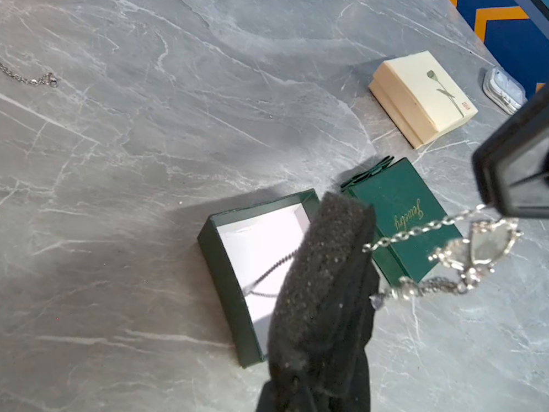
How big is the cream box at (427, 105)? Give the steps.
Actual size ≈ 9.0 cm
Edges: (393, 60), (448, 132)
Apparent size = √((448 − 393)² + (132 − 60)²) = 91 px
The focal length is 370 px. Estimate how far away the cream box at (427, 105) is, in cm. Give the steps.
Distance = focal length × actual size / apparent size = 370 × 9.0 / 91 = 36.6 cm
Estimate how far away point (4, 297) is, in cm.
18.6
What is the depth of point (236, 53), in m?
0.345
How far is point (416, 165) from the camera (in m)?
0.381
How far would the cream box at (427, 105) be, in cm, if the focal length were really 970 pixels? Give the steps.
Distance = focal length × actual size / apparent size = 970 × 9.0 / 91 = 95.9 cm
